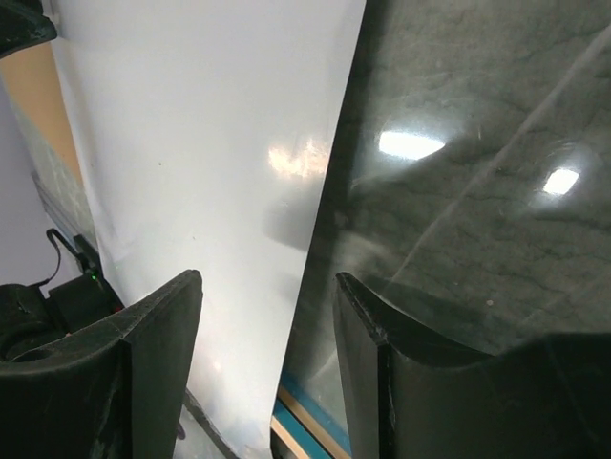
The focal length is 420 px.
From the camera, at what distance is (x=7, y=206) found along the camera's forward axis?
64.5 centimetres

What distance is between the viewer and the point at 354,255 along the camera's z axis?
6.01 inches

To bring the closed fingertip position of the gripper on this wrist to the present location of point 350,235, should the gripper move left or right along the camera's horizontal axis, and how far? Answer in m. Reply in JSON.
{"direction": "right", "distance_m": 0.030}

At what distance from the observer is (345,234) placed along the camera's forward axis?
0.152m

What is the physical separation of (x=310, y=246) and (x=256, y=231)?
3.6cm

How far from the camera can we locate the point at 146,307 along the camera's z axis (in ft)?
0.336

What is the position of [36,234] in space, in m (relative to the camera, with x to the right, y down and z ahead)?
(-0.474, 0.009, 0.699)

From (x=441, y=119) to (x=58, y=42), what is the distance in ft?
1.031

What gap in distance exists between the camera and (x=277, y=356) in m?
0.220

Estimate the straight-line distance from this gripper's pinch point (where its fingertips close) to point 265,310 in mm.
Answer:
71

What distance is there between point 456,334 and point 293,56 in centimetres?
10.3

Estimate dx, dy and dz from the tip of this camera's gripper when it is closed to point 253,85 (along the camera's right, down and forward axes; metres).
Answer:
(-0.006, -0.072, 0.007)

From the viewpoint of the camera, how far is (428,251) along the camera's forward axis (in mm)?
127

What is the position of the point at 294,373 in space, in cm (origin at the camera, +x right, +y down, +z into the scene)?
(-0.6, 7.9, 22.8)

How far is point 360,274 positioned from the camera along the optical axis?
15.5 centimetres

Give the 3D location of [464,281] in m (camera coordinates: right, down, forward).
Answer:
(0.046, 0.015, 0.122)

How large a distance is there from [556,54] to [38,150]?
2.045 feet

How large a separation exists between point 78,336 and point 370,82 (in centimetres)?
9.8

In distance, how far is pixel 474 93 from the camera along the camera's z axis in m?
0.099

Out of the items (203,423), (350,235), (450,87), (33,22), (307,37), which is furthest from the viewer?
(203,423)

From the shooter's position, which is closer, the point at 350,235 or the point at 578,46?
the point at 578,46

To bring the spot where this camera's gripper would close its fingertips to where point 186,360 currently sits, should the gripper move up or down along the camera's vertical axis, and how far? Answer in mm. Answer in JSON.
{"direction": "down", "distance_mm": 22}

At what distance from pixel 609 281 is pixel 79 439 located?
10.8 cm

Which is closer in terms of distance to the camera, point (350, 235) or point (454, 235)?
point (454, 235)

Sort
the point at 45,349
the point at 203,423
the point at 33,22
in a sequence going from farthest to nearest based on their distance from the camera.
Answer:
the point at 203,423 > the point at 33,22 > the point at 45,349

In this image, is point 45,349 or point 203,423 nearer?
point 45,349

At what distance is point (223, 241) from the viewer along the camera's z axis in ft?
0.736
